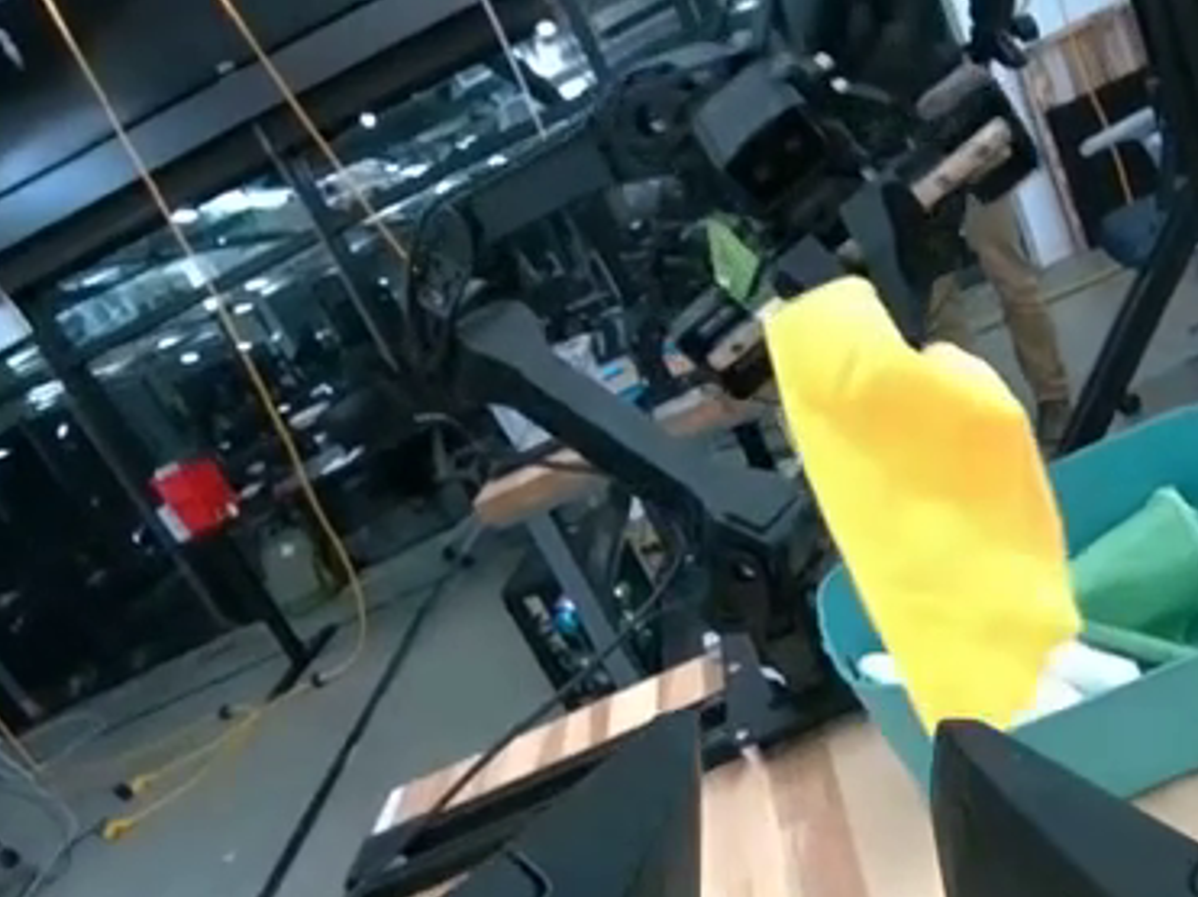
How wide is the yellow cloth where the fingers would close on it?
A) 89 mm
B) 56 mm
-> A
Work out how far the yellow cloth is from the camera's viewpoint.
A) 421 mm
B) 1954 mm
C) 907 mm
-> A
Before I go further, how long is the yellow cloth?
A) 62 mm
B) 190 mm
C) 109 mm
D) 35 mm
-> B
